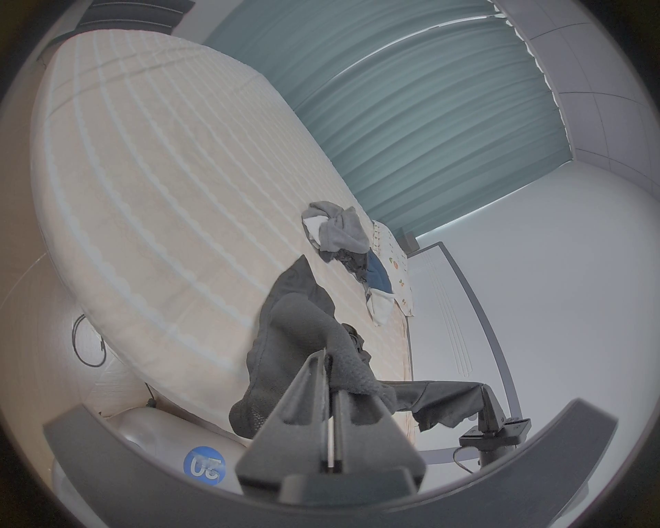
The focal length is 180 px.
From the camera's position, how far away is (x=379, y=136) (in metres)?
1.303

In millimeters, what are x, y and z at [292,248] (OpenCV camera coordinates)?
(-96, -40, 447)

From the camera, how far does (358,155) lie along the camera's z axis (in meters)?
1.434

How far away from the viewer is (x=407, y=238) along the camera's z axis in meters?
1.694

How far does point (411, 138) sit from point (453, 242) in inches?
37.73

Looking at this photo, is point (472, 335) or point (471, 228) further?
point (471, 228)

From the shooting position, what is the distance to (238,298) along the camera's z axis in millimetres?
275

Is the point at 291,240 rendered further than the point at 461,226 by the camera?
No

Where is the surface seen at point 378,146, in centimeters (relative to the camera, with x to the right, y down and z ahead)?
(42.8, -102.5, 135.1)

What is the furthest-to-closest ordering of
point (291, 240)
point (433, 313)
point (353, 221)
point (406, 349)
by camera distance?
point (433, 313) → point (406, 349) → point (353, 221) → point (291, 240)

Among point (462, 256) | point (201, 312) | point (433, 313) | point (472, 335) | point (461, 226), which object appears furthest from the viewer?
point (461, 226)

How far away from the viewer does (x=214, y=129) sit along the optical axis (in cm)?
35.4

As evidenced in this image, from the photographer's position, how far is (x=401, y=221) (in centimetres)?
171.0

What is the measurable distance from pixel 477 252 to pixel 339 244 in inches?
45.61

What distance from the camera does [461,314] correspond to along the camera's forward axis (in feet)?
2.625

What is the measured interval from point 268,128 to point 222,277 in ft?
2.244

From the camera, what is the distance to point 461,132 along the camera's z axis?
1088 mm

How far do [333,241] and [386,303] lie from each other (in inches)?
12.78

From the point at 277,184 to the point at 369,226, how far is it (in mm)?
882

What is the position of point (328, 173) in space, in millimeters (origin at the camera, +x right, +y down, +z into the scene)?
(-5, -565, 1036)

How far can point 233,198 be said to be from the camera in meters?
0.344

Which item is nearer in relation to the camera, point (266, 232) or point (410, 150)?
point (266, 232)

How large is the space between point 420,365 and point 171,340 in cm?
95.0
